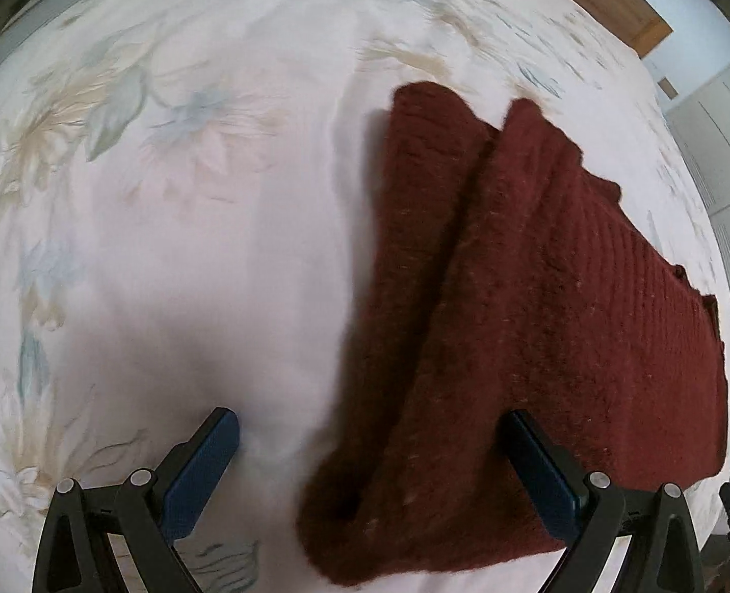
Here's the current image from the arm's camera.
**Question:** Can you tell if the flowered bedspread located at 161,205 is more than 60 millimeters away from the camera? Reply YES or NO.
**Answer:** YES

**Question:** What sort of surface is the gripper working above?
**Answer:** Pale fabric with a floral print

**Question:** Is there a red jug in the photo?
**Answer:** No, there isn't a red jug in view.

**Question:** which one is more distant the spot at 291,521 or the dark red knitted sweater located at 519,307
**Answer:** the dark red knitted sweater located at 519,307

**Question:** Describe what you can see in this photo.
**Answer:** A dark red, ribbed piece of cloth lies folded on pale fabric printed with soft flowers and leaves. Two dark gripper fingers with blue pads reach in from the bottom of the view, one to the left of the red cloth and one over it.

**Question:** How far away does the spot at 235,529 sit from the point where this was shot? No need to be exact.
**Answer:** 77 millimeters

